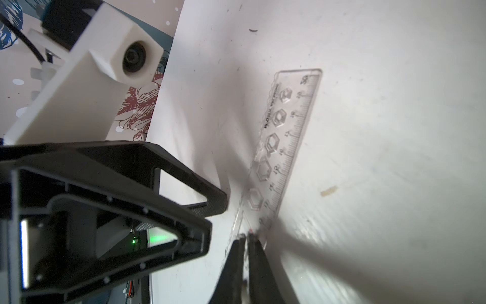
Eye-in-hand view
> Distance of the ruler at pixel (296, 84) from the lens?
~0.093 metres
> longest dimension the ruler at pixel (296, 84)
~0.093 metres
